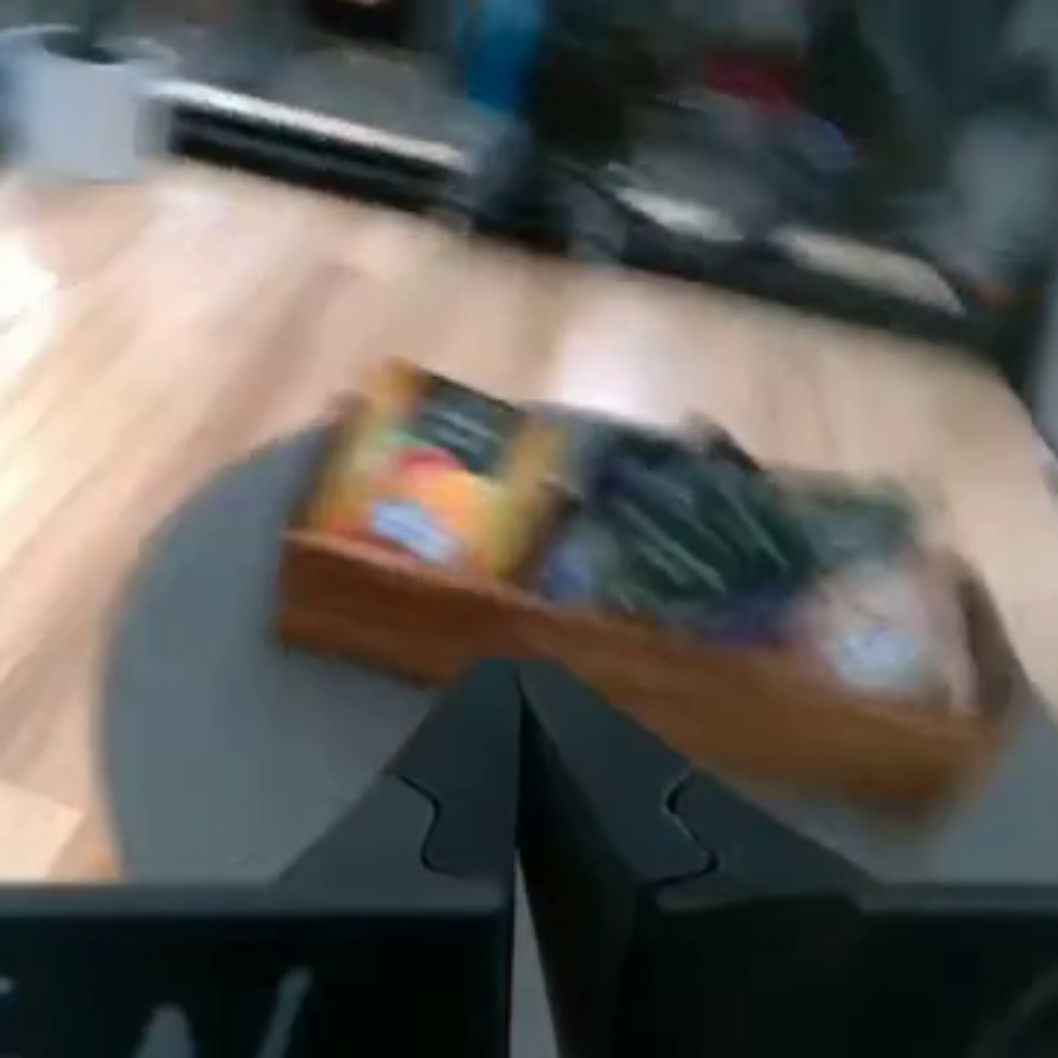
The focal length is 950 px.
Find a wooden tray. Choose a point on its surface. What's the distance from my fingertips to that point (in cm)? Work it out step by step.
Where the fingertips would meet: at (516, 704), depth ≈ 11.0 cm
Wooden tray: at (756, 715), depth ≈ 31.2 cm
Ahead = object depth - fingertip depth = 31.2 - 11.0 = 20.2 cm
Right of the fingertips ≈ 9.8 cm
Down from the fingertips ≈ 3.9 cm
Straight-line distance = sqrt(ahead^2 + right^2 + down^2) = sqrt(20.2^2 + 9.8^2 + 3.9^2) = 22.8 cm
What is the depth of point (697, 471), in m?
0.32
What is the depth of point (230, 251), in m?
0.62
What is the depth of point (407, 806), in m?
0.07
